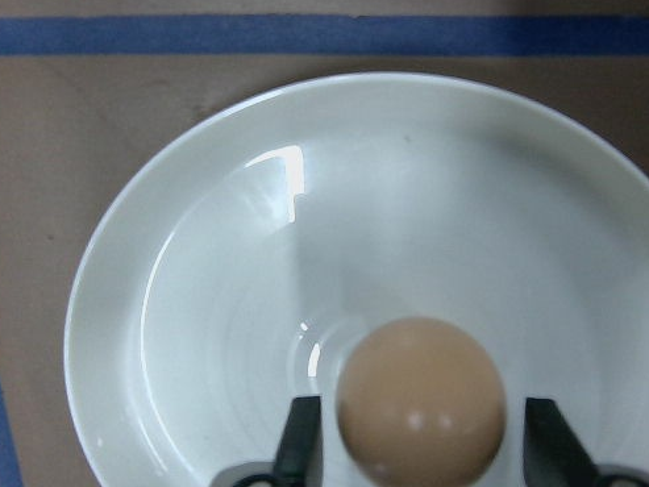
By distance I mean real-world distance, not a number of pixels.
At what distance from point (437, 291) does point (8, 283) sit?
13.3cm

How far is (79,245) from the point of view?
0.622 feet

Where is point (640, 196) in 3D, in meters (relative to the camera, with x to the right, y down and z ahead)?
(0.079, -0.012, 0.148)

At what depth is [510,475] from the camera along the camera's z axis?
0.193m

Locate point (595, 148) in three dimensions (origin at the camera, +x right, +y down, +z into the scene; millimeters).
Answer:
(67, -23, 145)

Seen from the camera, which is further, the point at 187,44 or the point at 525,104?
the point at 187,44

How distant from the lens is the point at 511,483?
0.637 feet

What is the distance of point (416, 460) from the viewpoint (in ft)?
0.435

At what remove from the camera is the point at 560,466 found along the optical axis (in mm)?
115

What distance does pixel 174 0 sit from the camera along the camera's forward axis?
16.1cm

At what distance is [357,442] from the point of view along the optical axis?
0.141 metres

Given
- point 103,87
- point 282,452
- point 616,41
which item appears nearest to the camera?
point 282,452

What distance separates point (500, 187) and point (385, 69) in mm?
44

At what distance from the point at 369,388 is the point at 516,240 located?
0.061m

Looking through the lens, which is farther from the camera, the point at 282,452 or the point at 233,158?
the point at 233,158

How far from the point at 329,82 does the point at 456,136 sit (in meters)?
0.036

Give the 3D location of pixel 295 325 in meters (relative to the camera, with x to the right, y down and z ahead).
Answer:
(-0.009, 0.025, 0.185)

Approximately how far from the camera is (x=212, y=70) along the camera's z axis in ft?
0.544

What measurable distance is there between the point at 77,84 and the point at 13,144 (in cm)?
2.7

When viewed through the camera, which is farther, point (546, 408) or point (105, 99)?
point (105, 99)

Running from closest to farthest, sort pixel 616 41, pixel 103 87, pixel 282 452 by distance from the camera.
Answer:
pixel 282 452 < pixel 616 41 < pixel 103 87

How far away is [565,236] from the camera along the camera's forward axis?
0.163 meters
